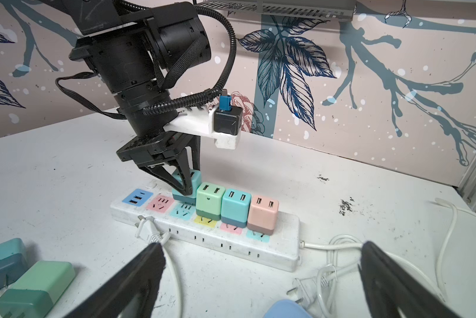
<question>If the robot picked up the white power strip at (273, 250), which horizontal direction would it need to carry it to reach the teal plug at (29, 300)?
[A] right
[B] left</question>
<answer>[B]</answer>
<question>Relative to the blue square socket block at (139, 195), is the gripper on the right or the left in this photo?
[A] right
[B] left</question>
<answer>[A]</answer>
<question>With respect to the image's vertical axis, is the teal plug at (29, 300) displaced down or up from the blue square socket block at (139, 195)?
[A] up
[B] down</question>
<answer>[B]</answer>
